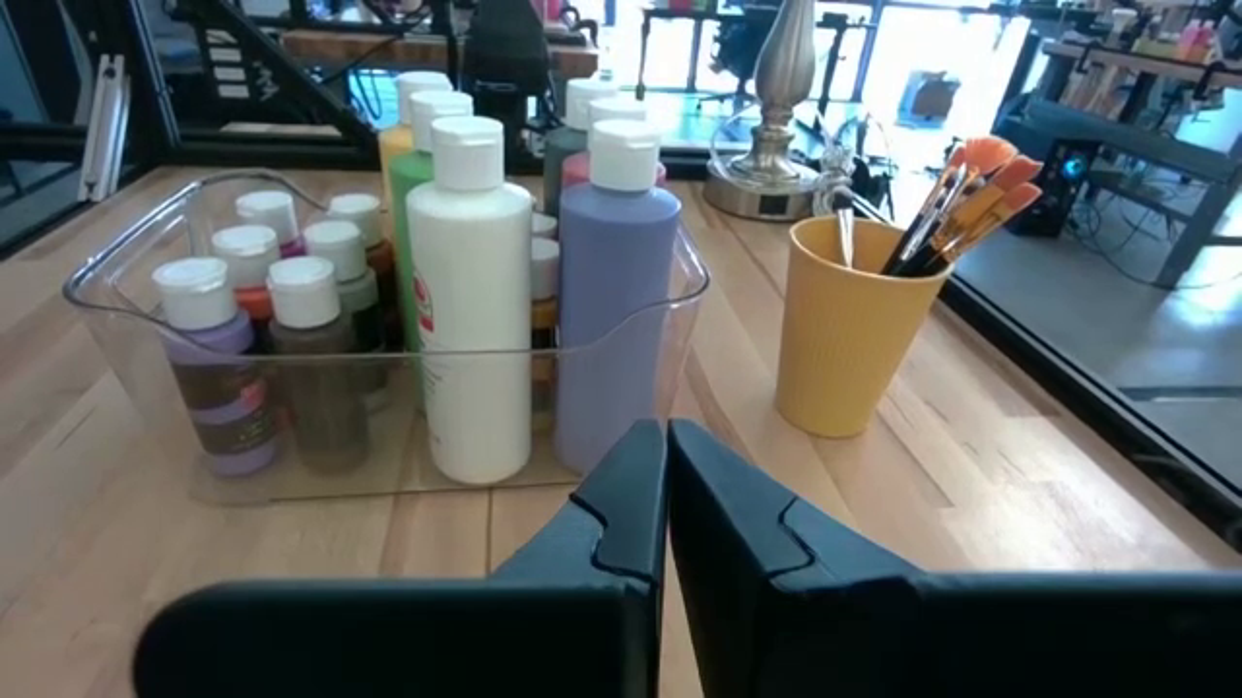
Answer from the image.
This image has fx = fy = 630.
Width-wise, the white bottle at pixel (468, 210) comes in at 4.4 cm.
The camera is separated from the matte yellow-orange cup at pixel (856, 311) by 30.2 cm.
The depth of the lilac bottle at pixel (618, 212) is 24.3 cm.
Measured in 3D, the distance from the white bottle at pixel (468, 210) to the lilac bottle at pixel (618, 212) is 5.6 cm.
